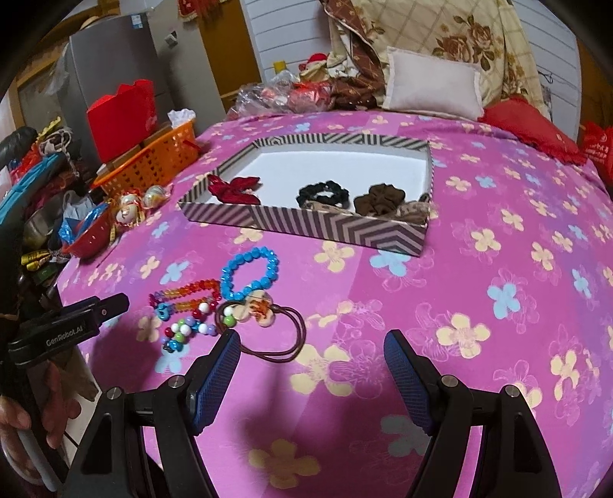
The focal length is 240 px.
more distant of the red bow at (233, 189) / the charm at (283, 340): the red bow
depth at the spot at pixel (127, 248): 33.1 centimetres
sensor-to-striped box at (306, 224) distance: 23.0 centimetres
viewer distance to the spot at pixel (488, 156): 32.6 centimetres
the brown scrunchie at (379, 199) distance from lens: 21.0 centimetres
